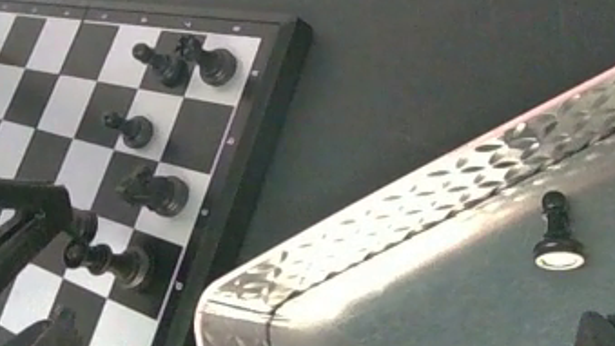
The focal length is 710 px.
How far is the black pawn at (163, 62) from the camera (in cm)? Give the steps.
Real size ≈ 2.5 cm
Endpoints: (144, 44), (182, 80)
Size in the image = sqrt((182 - 144)^2 + (80 - 44)^2) = 52 px
Depth = focal length * real size / size in the image = 710 * 2.5 / 52 = 34.1 cm
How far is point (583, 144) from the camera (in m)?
0.233
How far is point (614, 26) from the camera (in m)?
0.251
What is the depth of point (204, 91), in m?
0.321
